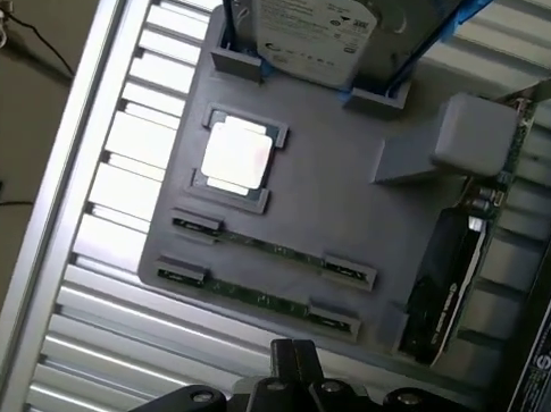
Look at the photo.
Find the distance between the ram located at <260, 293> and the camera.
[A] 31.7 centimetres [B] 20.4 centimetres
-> A
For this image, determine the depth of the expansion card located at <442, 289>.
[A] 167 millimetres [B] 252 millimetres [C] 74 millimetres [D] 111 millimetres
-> B
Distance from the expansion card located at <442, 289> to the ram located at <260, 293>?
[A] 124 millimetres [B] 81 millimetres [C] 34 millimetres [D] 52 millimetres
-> A
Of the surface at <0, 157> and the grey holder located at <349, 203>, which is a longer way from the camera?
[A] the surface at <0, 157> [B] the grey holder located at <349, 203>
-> A
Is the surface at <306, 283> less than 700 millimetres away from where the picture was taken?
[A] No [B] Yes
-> B
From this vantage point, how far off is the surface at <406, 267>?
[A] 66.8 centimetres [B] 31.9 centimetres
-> B
